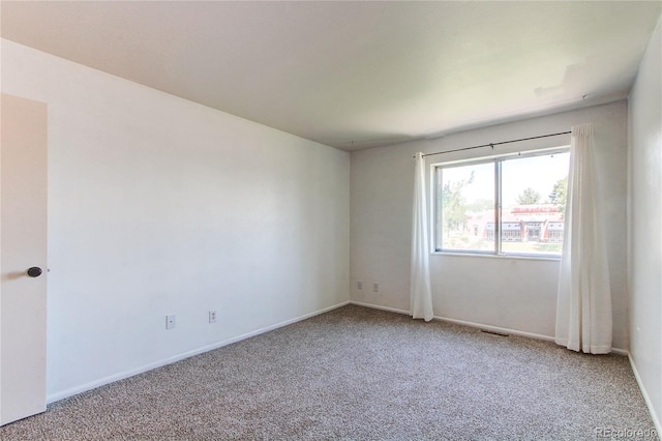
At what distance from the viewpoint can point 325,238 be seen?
4586 mm

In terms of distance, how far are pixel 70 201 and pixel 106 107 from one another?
2.49 feet

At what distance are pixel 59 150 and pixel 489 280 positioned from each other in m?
4.20

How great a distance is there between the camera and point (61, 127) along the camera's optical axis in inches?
89.0

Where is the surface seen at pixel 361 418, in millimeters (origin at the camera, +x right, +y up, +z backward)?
(190, -1236, -2023)

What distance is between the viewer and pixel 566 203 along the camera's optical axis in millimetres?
3199

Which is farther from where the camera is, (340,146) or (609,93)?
(340,146)

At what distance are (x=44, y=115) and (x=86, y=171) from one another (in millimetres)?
421

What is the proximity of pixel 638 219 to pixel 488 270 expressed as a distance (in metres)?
1.51

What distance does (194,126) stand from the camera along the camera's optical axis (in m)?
3.04

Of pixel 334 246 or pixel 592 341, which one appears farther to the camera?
pixel 334 246

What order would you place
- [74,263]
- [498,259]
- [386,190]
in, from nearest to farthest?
[74,263], [498,259], [386,190]

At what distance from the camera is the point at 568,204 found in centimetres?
317

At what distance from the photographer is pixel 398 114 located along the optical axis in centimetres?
333

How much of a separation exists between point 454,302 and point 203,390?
298 centimetres

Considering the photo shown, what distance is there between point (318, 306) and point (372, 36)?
339 centimetres

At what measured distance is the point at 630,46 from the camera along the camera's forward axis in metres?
2.09

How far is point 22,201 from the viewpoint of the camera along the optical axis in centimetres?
203

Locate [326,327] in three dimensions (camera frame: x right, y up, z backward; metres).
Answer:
(-0.05, -1.26, -3.82)

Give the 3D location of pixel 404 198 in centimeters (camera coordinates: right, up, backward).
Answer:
(101, 31, -445)

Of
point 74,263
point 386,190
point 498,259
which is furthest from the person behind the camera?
point 386,190

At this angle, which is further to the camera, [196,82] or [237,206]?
[237,206]

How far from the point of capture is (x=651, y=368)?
207 cm
